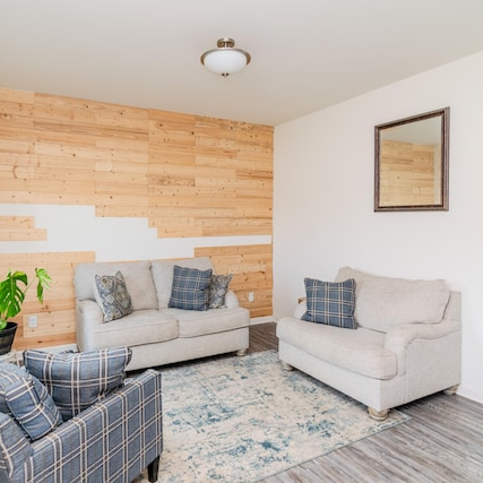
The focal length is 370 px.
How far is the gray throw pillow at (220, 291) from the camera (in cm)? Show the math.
Edge pixels: (222, 274), (215, 308)
Actual span ~ 38.2 cm
Span in the image = sqrt((222 - 215)**2 + (308 - 274)**2) = 35 px
Distance from the camera = focal length * actual span / span in the image = 370 * 38.2 / 35 = 403.8 cm
